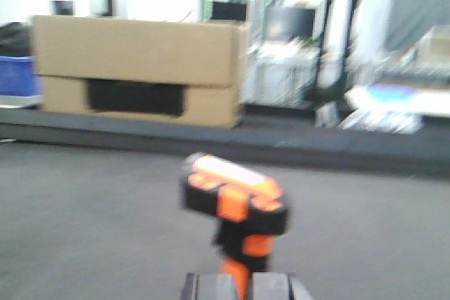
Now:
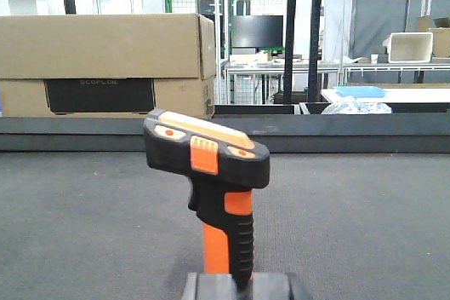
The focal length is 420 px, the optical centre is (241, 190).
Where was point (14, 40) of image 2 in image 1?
[58, 39]
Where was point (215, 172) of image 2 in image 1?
[240, 221]
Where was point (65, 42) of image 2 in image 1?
[105, 44]
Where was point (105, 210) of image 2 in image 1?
[133, 216]
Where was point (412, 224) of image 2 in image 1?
[417, 259]
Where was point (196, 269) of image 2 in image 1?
hidden
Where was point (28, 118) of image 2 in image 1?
[66, 113]
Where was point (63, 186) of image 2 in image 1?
[96, 186]
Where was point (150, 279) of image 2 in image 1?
[171, 294]
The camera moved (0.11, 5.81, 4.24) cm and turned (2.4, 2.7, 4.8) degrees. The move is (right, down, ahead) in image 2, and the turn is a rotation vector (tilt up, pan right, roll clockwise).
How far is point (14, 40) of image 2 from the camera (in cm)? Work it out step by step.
Same point in image 1: (58, 39)
Lens distortion: small
Without the rotation = (58, 39) rotated by (-2.4, -2.7, -4.8) degrees = (25, 72)
Shift in y = 72 - 40 = 32 px
Pixels from centre = 72 - 190 = -118 px
Depth = (focal length * move down - pixels from centre * move ahead) / shift = (420 * 5.81 - (-118) * 4.24) / 32 = (2440.2 - (-500.32)) / 32 = 2940.52 / 32 = 91.9 cm
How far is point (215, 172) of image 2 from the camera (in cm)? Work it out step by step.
Same point in image 1: (240, 221)
Lens distortion: small
Without the rotation = (240, 221) rotated by (-2.4, -2.7, -4.8) degrees = (224, 240)
Shift in y = 240 - 172 = 68 px
Pixels from centre = 240 - 190 = 50 px
Depth = (focal length * move down - pixels from centre * move ahead) / shift = (420 * 5.81 - 50 * 4.24) / 68 = (2440.2 - 212) / 68 = 2228.2 / 68 = 32.8 cm
